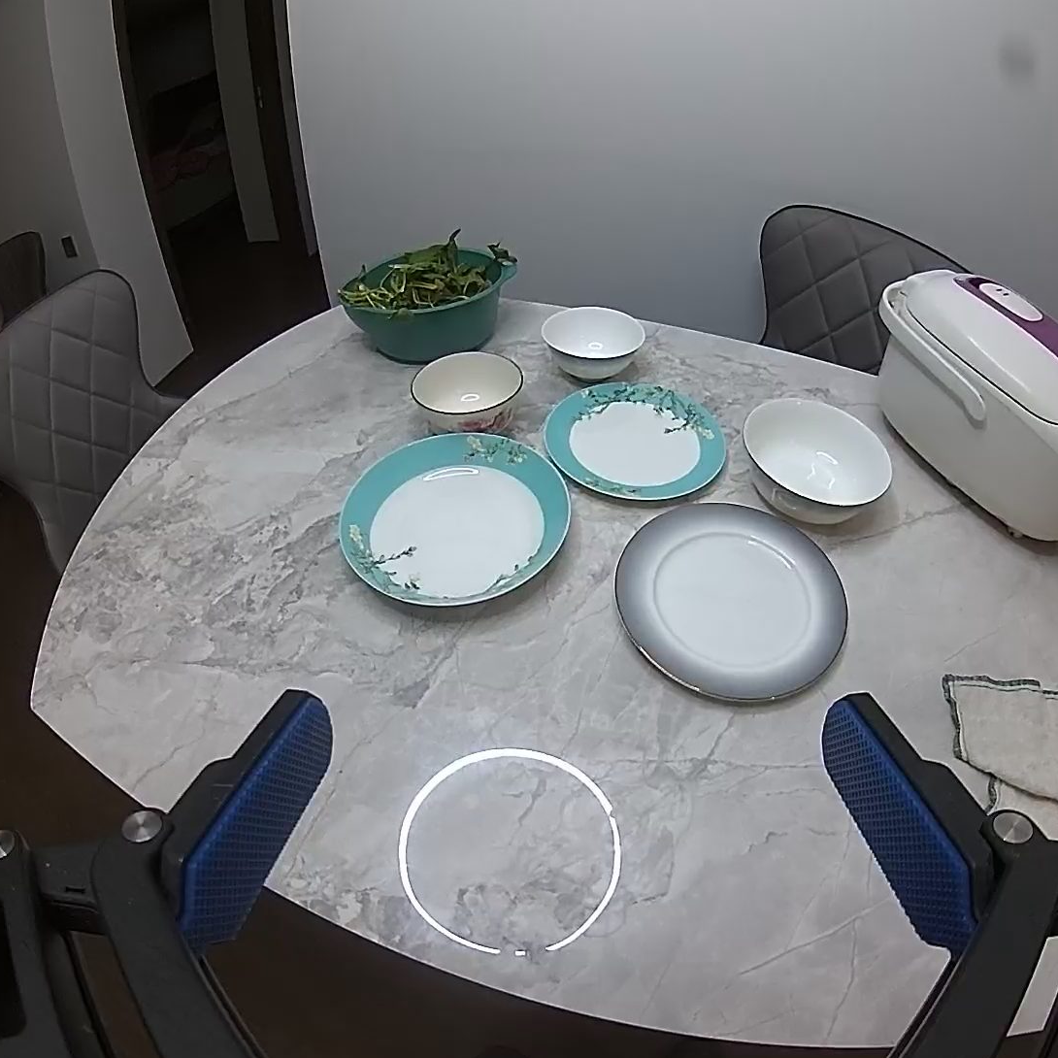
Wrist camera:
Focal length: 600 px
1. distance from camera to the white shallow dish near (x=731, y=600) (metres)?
Around 0.546 m
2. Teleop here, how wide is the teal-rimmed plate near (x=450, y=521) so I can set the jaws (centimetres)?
Around 22.8 cm
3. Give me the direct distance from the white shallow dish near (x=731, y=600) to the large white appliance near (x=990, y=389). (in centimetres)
Around 37.2 cm
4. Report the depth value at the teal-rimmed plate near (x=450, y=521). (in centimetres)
Around 60.2 cm
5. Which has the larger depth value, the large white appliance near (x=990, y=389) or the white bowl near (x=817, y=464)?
The white bowl
